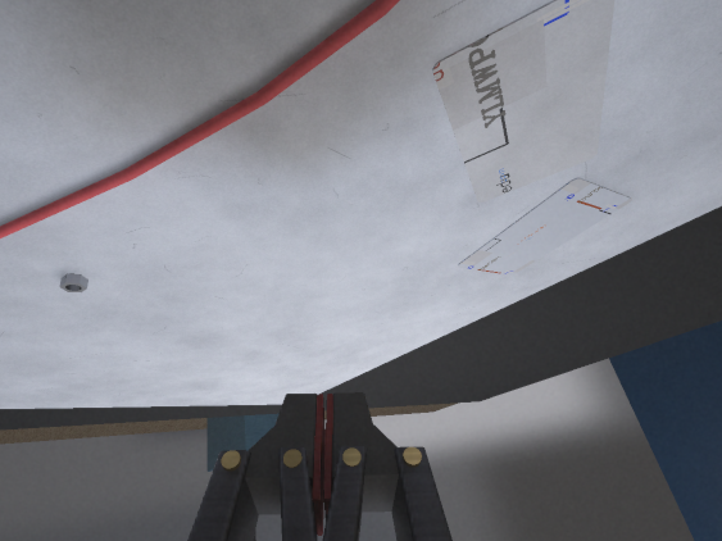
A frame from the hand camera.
distance the card located at x=531, y=91 to point x=704, y=22: 0.05m
Distance (point x=62, y=49, the nut located at x=73, y=282): 0.12m
point x=462, y=27–point x=658, y=204 distance: 0.18m
spatial distance point x=235, y=191 to point x=654, y=157: 0.19m
farther from lens, the nut located at x=73, y=282 or the card located at x=531, y=91: the nut
greater camera distance (point x=462, y=27, point x=28, y=369): point x=28, y=369
distance from camera to point x=235, y=191: 0.16m
camera-to-point x=704, y=22 distance: 0.13m
